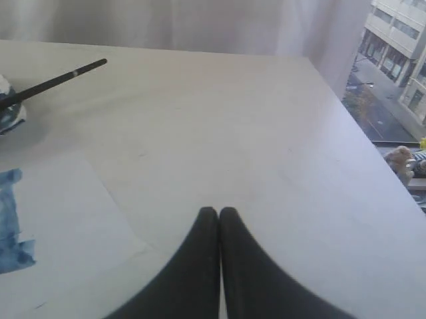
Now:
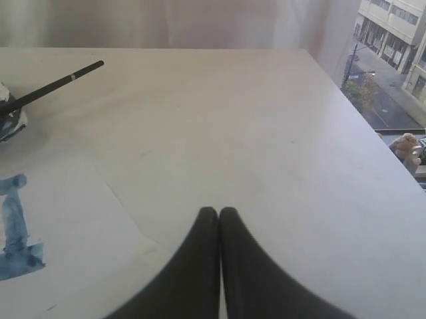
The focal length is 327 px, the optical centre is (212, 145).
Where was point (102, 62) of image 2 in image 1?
[105, 60]
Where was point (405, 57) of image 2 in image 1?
[404, 70]
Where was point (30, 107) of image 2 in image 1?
[30, 101]
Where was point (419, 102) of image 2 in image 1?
[415, 116]
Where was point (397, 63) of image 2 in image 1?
[395, 76]
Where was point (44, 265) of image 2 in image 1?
[34, 262]
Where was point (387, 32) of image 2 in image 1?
[388, 45]
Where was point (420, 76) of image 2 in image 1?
[417, 90]
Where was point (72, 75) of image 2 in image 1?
[75, 72]
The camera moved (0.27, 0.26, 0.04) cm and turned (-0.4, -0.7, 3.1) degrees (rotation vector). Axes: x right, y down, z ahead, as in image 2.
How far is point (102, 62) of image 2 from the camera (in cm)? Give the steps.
Same point in image 1: (105, 60)
Lens distortion: small
Corrected for the turn = (105, 60) rotated by (0.4, 0.7, -3.1) degrees = (105, 64)
Parallax in x = 105 - 102 = 3 px, too small to triangulate
Estimated depth ≈ 51.7 cm
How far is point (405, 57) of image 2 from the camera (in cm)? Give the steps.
Same point in image 1: (404, 70)
Lens distortion: small
Corrected for the turn = (404, 70) rotated by (0.4, 0.7, -3.1) degrees = (405, 57)
Parallax in x = 405 - 405 = 0 px, too small to triangulate
Estimated depth ≈ 263.8 cm
